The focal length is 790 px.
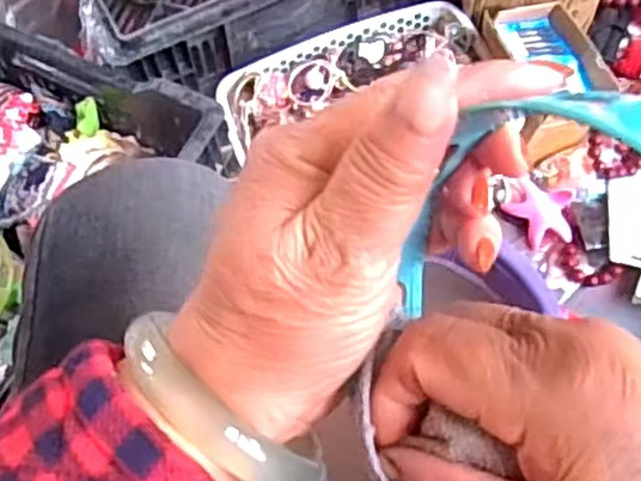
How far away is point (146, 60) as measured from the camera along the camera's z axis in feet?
2.628

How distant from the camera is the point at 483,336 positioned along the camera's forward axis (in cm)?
21.0

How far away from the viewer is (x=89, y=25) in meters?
0.767

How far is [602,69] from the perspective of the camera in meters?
0.834

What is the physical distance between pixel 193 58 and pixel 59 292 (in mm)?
522

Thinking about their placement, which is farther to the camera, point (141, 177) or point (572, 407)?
point (141, 177)

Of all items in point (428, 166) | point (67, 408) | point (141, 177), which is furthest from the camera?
point (141, 177)

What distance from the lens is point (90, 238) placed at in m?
0.366

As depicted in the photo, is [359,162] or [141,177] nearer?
[359,162]

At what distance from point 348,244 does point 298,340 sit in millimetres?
29

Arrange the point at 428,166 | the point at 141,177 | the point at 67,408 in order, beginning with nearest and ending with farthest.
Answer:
the point at 428,166 < the point at 67,408 < the point at 141,177

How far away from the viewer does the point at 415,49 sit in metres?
0.872

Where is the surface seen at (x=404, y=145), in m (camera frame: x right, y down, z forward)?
(0.020, -0.023, 0.190)

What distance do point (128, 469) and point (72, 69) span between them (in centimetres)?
59.4

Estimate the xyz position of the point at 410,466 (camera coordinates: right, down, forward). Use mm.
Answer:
(25, 63, 226)

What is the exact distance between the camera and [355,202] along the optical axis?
0.650ft

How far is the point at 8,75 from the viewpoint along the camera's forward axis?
2.655 feet

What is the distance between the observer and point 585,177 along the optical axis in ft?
2.867

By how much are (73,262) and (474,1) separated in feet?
2.016

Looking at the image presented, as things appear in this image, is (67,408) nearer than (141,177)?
Yes

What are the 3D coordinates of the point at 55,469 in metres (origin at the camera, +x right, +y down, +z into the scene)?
(-0.071, 0.061, 0.216)

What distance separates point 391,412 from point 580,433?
58mm

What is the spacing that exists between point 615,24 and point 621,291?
326 millimetres
